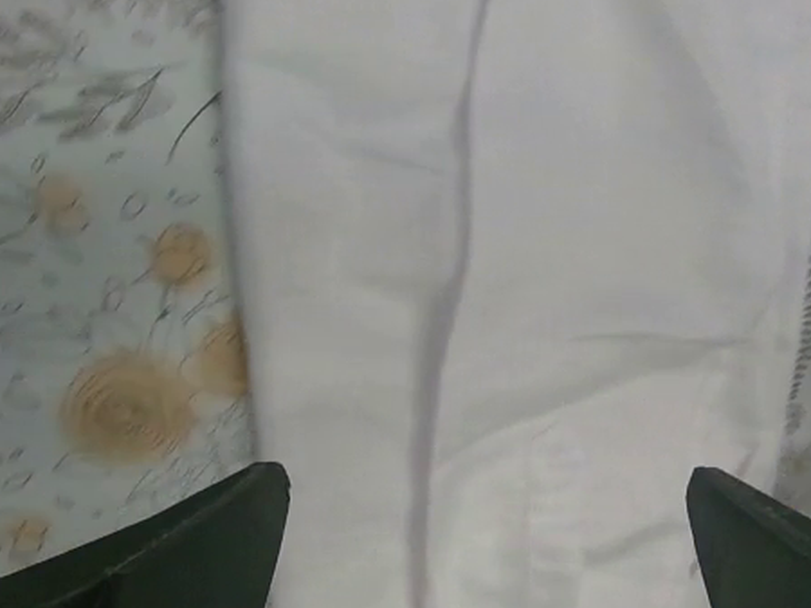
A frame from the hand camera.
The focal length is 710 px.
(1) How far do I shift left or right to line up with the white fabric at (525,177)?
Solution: right: 13 millimetres
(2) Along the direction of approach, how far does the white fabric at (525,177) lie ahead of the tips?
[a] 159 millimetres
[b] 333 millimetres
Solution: [a] 159 millimetres
